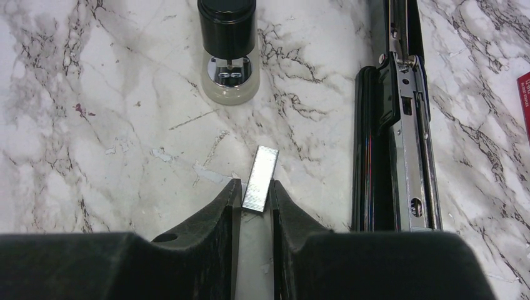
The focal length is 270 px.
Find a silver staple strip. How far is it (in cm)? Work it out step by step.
Location: (265, 159)
Edge pixels: (252, 209), (268, 148)
Size in pixels = sqrt((268 - 252)**2 + (209 - 148)**2) = 63 px
Actual size ~ 3.6 cm
Depth = focal length * actual size / size in pixels = 270 * 3.6 / 63 = 15.4 cm
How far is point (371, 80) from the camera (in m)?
0.170
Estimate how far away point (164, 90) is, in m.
0.172
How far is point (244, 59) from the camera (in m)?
0.156
